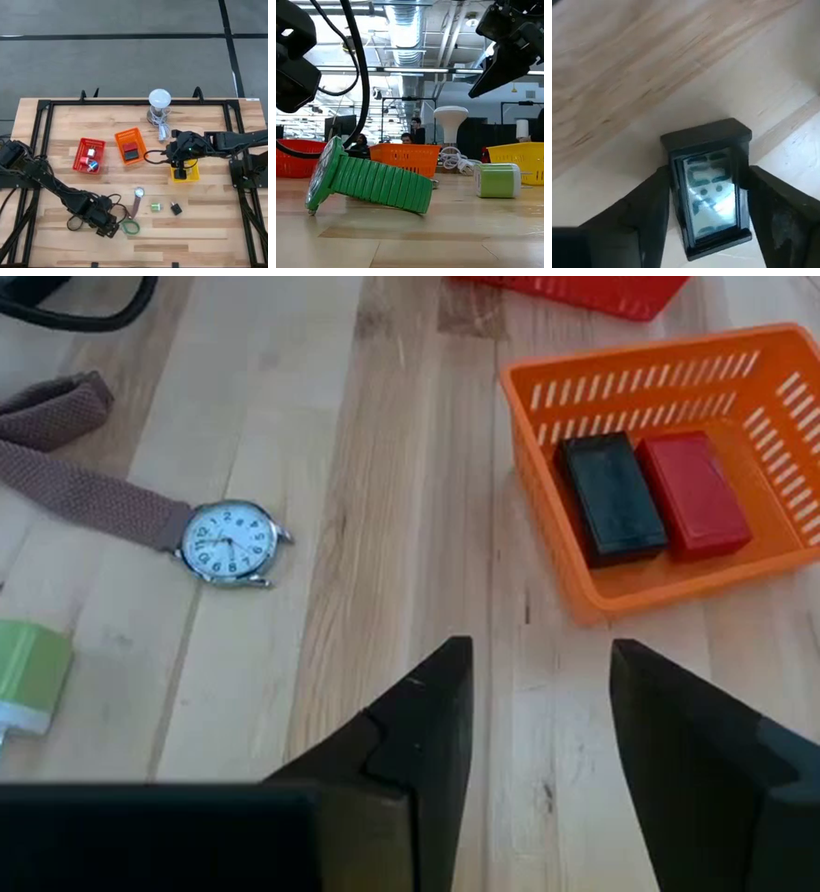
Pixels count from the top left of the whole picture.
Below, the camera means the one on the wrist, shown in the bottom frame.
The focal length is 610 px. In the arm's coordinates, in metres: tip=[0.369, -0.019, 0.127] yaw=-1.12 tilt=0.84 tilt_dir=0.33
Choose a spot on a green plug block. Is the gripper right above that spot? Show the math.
Green plug block: at (2, 678)
Going straight down, the gripper lands at: (464, 775)
Gap right in the image ≈ -0.159 m
Gap up in the image ≈ 0.023 m
Image right, in the arm's axes = (cos(yaw), sin(yaw)) = (cos(-1.12), sin(-1.12)) = (0.436, -0.900)
Image up, in the arm's axes = (-sin(yaw), cos(yaw)) = (0.900, 0.436)
Move = gap right · image right + gap up · image up = -0.159 · (0.436, -0.900) + 0.023 · (0.900, 0.436) = (-0.049, 0.153) m
New position = tip + move = (0.369, -0.019) + (-0.049, 0.153) = (0.320, 0.134) m
Length of the move = √((-0.049)² + 0.153²) = 0.161 m
Lined up (within 0.02 m)? 0.161 ≥ 0.02, so no
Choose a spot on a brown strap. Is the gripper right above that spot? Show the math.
Brown strap: at (95, 493)
Going straight down, the gripper lands at: (464, 775)
Gap right in the image ≈ -0.160 m
Gap up in the image ≈ 0.108 m
Image right, in the arm's axes = (cos(yaw), sin(yaw)) = (cos(-1.12), sin(-1.12)) = (0.436, -0.900)
Image up, in the arm's axes = (-sin(yaw), cos(yaw)) = (0.900, 0.436)
Move = gap right · image right + gap up · image up = -0.160 · (0.436, -0.900) + 0.108 · (0.900, 0.436) = (0.027, 0.191) m
New position = tip + move = (0.369, -0.019) + (0.027, 0.191) = (0.396, 0.172) m
Length of the move = √(0.027² + 0.191²) = 0.193 m
Lined up (within 0.02 m)? 0.193 ≥ 0.02, so no
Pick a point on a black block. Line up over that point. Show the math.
Black block: at (614, 496)
Going straight down, the gripper lands at: (464, 775)
Gap right in the image ≈ 0.064 m
Gap up in the image ≈ 0.118 m
Image right, in the arm's axes = (cos(yaw), sin(yaw)) = (cos(-1.12), sin(-1.12)) = (0.436, -0.900)
Image up, in the arm's axes = (-sin(yaw), cos(yaw)) = (0.900, 0.436)
Move = gap right · image right + gap up · image up = 0.064 · (0.436, -0.900) + 0.118 · (0.900, 0.436) = (0.134, -0.006) m
New position = tip + move = (0.369, -0.019) + (0.134, -0.006) = (0.503, -0.025) m
Length of the move = √(0.134² + (-0.006)²) = 0.134 m
Lined up before the move (within 0.02 m)? 0.134 ≥ 0.02, so no
